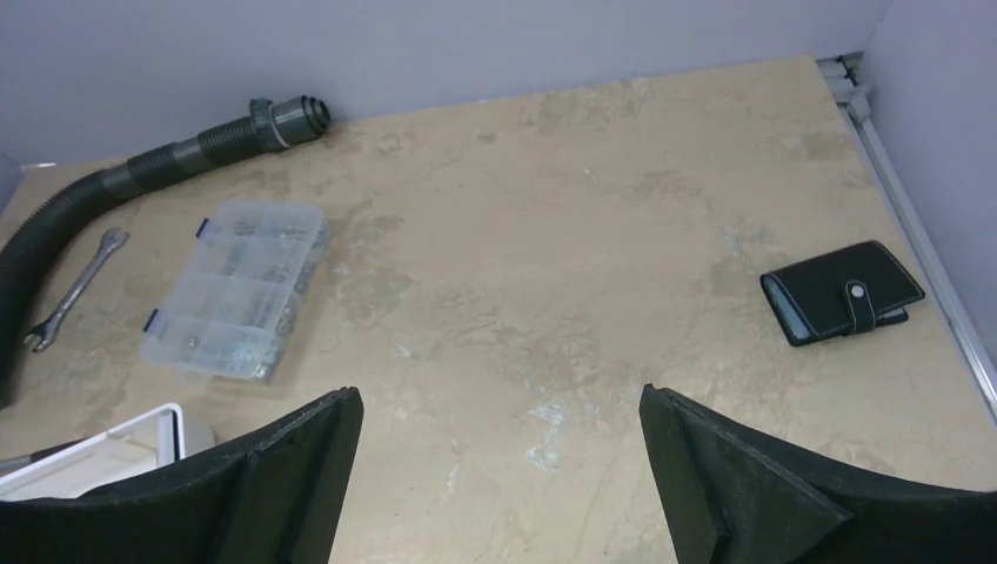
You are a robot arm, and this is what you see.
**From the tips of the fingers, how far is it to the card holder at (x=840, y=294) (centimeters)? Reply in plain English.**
From the fingertips, the distance to the card holder comes to 41 centimetres.

